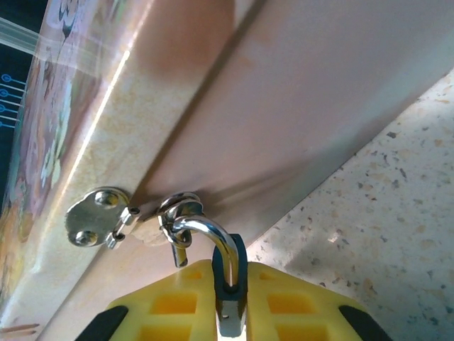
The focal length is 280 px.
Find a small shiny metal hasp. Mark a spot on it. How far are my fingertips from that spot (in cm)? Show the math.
Where the fingertips would meet: at (232, 276), depth ≈ 9.3 cm
Small shiny metal hasp: at (96, 214), depth ≈ 6.6 cm
Forward = object depth - fingertip depth = 6.6 - 9.3 = -2.7 cm
Right of the fingertips ≈ -3.3 cm
Down from the fingertips ≈ -2.5 cm
Total distance = √(forward² + right² + down²) = √((-2.7)² + (-3.3)² + (-2.5)²) = 4.9 cm
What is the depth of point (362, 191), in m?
0.097
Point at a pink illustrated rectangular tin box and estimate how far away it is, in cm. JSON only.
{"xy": [298, 106], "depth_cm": 7.0}
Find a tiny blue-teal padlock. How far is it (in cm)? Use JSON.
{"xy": [235, 270], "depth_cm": 7.7}
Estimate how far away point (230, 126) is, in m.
0.066
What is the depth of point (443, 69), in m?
0.082
